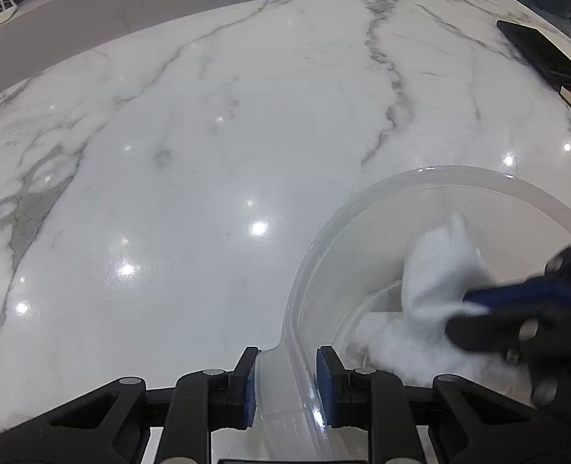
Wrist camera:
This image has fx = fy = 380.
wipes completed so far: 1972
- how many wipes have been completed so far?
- 1972 wipes
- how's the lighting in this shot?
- bright, with shiny spots reflecting off the surface
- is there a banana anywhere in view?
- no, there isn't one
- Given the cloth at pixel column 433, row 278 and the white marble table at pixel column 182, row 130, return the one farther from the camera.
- the white marble table
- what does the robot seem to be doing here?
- it seems to be gripping the rim of a clear bowl while something white is held inside it, maybe to wipe it.
